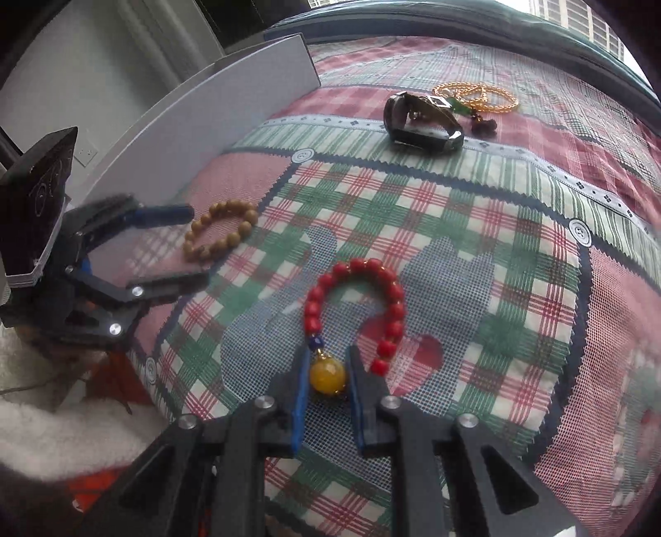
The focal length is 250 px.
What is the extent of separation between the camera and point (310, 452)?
4.29 inches

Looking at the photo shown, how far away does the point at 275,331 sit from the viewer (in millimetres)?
144

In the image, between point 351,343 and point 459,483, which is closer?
point 459,483

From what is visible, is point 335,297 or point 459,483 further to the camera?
point 335,297

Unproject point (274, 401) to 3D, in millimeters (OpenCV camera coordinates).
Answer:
(-17, 38, 76)

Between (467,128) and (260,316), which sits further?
(467,128)

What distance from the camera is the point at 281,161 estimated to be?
0.22m

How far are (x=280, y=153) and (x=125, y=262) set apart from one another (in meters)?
0.23

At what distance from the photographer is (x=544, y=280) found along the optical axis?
10.6 cm

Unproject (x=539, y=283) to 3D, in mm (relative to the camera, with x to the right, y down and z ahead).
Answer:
(122, -1, 107)

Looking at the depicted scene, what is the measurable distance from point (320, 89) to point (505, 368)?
39.3cm

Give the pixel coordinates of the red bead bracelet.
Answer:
(360, 298)

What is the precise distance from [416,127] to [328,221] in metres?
0.14

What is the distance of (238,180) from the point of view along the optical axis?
231 millimetres

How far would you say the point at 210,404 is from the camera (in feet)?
0.43

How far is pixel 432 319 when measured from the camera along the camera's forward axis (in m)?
0.12

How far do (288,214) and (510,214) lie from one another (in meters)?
0.16

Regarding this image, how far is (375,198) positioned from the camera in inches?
6.72
